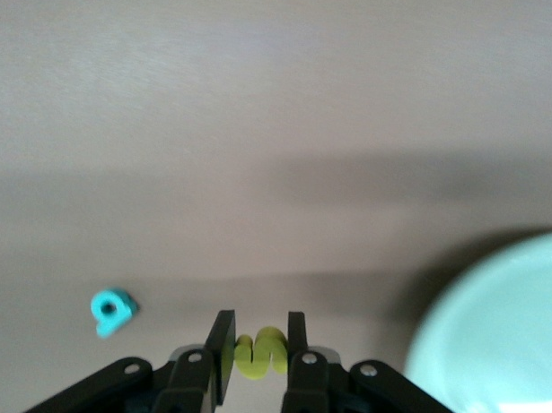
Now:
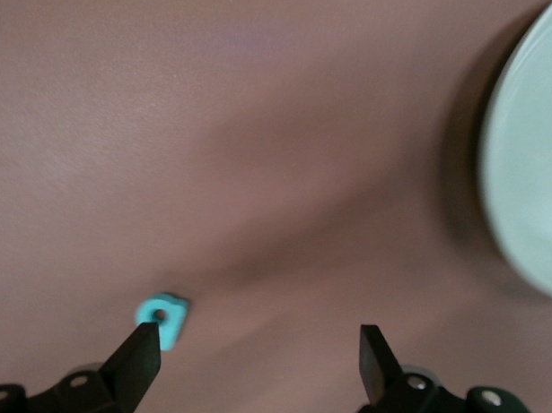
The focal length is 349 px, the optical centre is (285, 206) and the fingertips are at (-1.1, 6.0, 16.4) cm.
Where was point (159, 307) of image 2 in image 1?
[112, 301]
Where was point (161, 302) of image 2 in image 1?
[116, 297]
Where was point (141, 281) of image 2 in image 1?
[107, 275]
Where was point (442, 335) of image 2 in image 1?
out of view
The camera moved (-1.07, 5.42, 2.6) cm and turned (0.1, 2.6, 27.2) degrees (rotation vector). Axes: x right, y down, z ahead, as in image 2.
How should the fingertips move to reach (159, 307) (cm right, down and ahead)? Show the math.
Match in image 1: (112, 301)
Lens distortion: small
Corrected for the turn = (112, 301) rotated by (-0.1, -2.6, -27.2) degrees = (157, 377)
Shift in y = 377 - 307 = 70 px
Pixels from centre = 377 - 206 = 171 px
Depth = (focal length × move down - pixels from centre × move ahead) / shift = (349 × 5.42 - 171 × 2.6) / 70 = (1891.58 - 444.6) / 70 = 1446.98 / 70 = 20.7 cm
Right of the camera ≈ -7.6 cm
Down from the camera ≈ 6.1 cm
Offset = (right, down, depth) - fingertips = (-7.6, 6.1, 20.7) - (-1.1, 6.0, 16.4) = (-6.5, 0.1, 4.3) cm
If I closed now, would that point be between the fingertips? no
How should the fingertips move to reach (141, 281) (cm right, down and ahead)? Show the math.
Match in image 1: (107, 275)
Lens distortion: small
Corrected for the turn = (107, 275) rotated by (-0.1, -2.6, -27.2) degrees = (140, 356)
Shift in y = 356 - 281 = 75 px
Pixels from centre = 356 - 206 = 150 px
Depth = (focal length × move down - pixels from centre × move ahead) / shift = (349 × 5.42 - 150 × 2.6) / 75 = (1891.58 - 390) / 75 = 1501.58 / 75 = 20.0 cm
Right of the camera ≈ -8.4 cm
Down from the camera ≈ 4.4 cm
Offset = (right, down, depth) - fingertips = (-8.4, 4.4, 20.0) - (-1.1, 6.0, 16.4) = (-7.3, -1.6, 3.6) cm
If I closed now, would that point be between the fingertips? no
